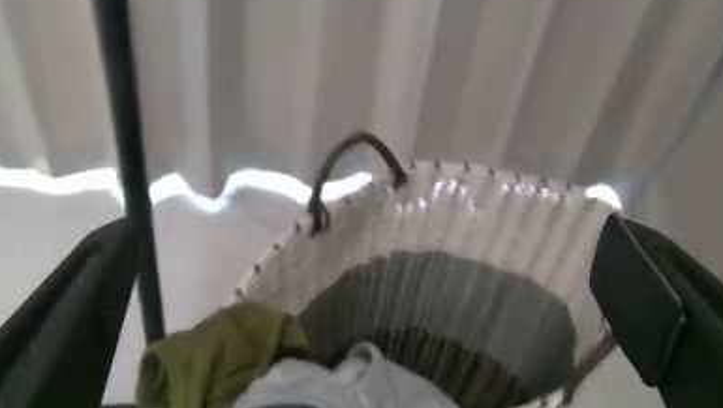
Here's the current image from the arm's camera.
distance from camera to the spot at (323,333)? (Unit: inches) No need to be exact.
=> 32 inches.
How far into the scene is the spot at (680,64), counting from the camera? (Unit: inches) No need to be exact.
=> 49 inches.
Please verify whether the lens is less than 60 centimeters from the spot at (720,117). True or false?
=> False.
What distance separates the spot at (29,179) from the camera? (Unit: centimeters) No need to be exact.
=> 132 centimeters.
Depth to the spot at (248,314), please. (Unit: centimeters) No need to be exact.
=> 53 centimeters.
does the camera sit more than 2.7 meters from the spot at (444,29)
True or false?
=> False.
